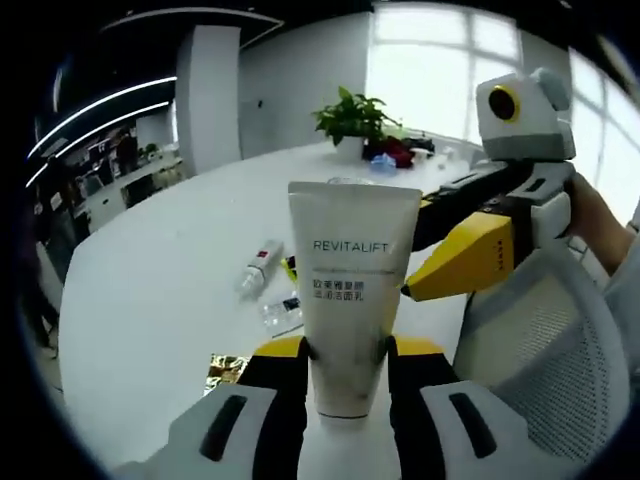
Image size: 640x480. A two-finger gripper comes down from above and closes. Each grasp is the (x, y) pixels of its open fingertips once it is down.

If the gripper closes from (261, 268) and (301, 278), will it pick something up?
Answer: No

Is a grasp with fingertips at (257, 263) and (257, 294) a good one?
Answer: No

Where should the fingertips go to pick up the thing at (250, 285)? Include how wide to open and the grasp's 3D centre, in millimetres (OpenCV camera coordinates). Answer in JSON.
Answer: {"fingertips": [[234, 281], [286, 262]], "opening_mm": 89, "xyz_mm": [-123, 40, 312]}

